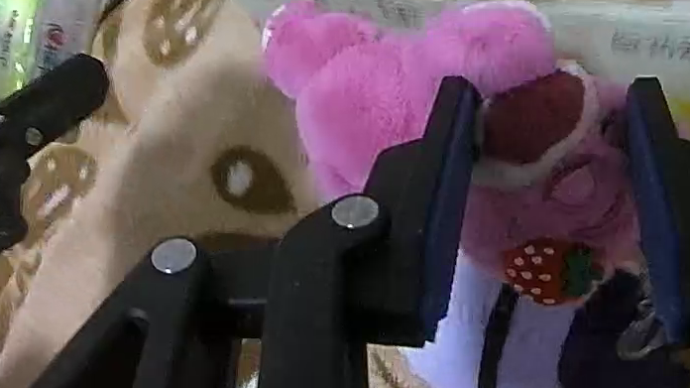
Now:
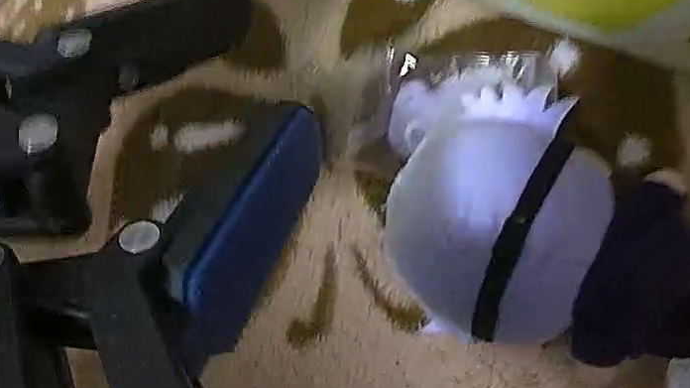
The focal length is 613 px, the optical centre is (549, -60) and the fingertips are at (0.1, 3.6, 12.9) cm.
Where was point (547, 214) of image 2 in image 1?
[525, 301]
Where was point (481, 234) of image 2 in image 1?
[474, 325]
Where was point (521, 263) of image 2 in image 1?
[508, 343]
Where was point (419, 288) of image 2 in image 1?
[433, 378]
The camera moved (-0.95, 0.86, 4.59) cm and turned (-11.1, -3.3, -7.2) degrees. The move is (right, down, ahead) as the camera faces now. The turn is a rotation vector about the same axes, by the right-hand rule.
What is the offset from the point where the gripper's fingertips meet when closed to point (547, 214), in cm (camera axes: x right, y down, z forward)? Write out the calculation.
In image 1: (525, 301)
Lens distortion: too large to triangulate
Depth by eye: about 14.6 cm
Right of the camera: about 0.0 cm
Down from the camera: about 7.0 cm
From the fingertips = (right, down, depth) - fingertips = (0.0, 7.0, 14.6) - (0.1, 3.6, 12.9) = (-0.1, 3.4, 1.7) cm
Would closing now pinch that exact spot? no
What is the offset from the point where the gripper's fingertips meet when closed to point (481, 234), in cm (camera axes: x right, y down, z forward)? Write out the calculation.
In image 1: (474, 325)
Lens distortion: too large to triangulate
Depth by eye: about 14.4 cm
Right of the camera: about -1.7 cm
Down from the camera: about 7.6 cm
From the fingertips = (right, down, depth) - fingertips = (-1.7, 7.6, 14.4) - (0.1, 3.6, 12.9) = (-1.8, 4.0, 1.5) cm
Would closing now pinch that exact spot? no
